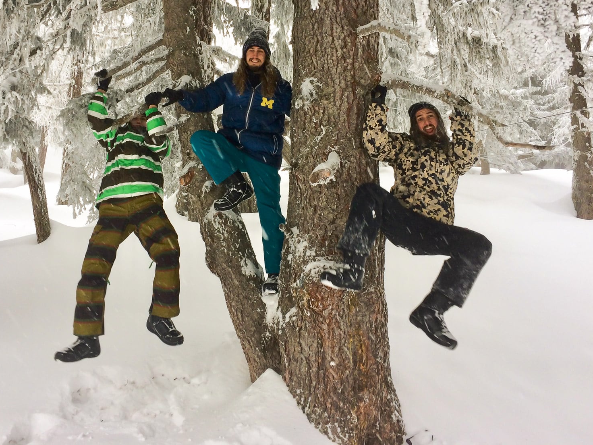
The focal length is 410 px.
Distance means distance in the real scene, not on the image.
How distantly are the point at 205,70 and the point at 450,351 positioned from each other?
137 inches

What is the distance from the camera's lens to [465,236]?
102 inches

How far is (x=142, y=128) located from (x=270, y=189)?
1.13 meters

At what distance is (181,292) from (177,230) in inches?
53.1

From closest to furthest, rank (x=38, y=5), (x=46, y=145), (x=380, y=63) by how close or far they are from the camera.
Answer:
1. (x=38, y=5)
2. (x=380, y=63)
3. (x=46, y=145)

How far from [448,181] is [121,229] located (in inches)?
92.2

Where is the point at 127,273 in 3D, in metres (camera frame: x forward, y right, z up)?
(5.07, -2.13, -0.64)

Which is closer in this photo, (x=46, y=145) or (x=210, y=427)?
(x=210, y=427)

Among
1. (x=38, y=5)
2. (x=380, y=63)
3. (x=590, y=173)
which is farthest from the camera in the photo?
(x=590, y=173)

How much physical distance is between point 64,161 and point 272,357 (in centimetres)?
540

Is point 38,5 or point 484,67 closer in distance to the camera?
point 38,5

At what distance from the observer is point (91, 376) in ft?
11.0

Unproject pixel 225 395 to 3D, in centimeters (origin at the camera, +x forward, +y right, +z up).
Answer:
(331, -58, -142)

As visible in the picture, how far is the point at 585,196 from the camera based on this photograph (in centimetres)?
829

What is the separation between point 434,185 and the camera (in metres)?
2.74

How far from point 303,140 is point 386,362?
1633mm

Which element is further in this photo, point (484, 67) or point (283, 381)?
point (484, 67)

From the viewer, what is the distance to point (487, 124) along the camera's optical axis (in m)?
2.55

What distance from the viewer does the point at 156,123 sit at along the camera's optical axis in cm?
280

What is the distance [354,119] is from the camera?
267 cm

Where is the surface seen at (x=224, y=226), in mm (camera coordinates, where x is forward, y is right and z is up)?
(3134, -555, -30)

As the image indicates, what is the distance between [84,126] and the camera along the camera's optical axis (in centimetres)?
337

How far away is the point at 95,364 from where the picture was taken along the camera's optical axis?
3.47m
